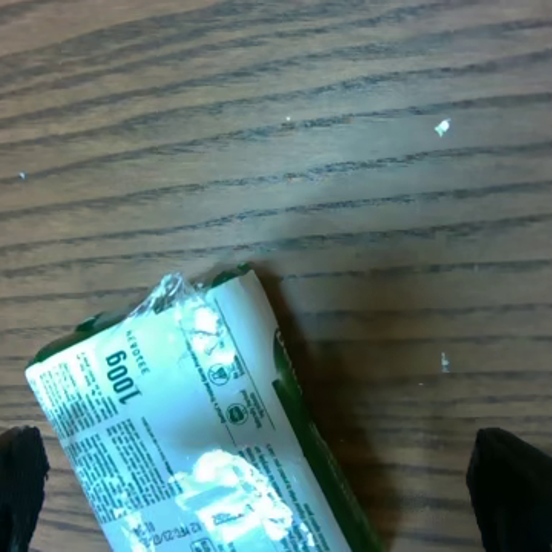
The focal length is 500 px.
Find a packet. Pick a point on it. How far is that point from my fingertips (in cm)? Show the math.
Where the fingertips would meet: at (249, 456), depth ≈ 9.5 cm
Packet: at (167, 391), depth ≈ 10.4 cm
Forward = object depth − fingertip depth = 10.4 − 9.5 = 0.9 cm
Right of the fingertips ≈ -1.7 cm
Down from the fingertips ≈ -1.0 cm
Distance = √(forward² + right² + down²) = √(0.9² + (-1.7)² + (-1.0)²) = 2.2 cm
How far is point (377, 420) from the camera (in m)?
0.13
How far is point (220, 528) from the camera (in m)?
0.11
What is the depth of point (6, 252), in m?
0.14
